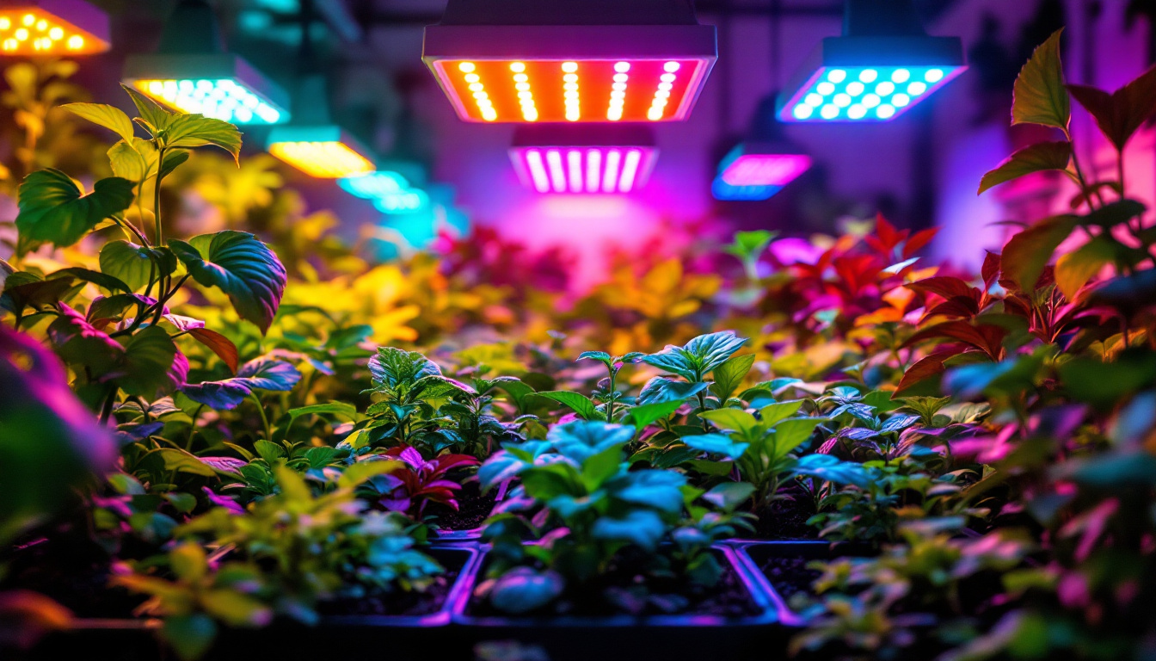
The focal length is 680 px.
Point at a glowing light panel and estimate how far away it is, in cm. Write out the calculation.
Location: (571, 88)
Endpoints: (444, 88), (698, 88)
Size in pixels = 698 - 444 = 254 px
True size ≈ 30.0 cm
Depth = focal length · true size / size in pixels = 680 · 30.0 / 254 = 80.3 cm
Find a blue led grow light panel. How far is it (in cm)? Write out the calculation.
Location: (864, 91)
Endpoints: (779, 113), (964, 69)
Size in pixels = √((964 - 779)² + (113 - 69)²) = 190 px
True size ≈ 24.6 cm
Depth = focal length · true size / size in pixels = 680 · 24.6 / 190 = 88.0 cm
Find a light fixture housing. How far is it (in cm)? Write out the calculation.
Location: (584, 158)
Endpoints: (510, 157), (657, 158)
Size in pixels = √((657 - 510)² + (158 - 157)²) = 147 px
True size ≈ 24.6 cm
Depth = focal length · true size / size in pixels = 680 · 24.6 / 147 = 113.8 cm
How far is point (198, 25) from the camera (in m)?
0.942
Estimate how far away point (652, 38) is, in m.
0.708
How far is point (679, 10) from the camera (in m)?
0.731
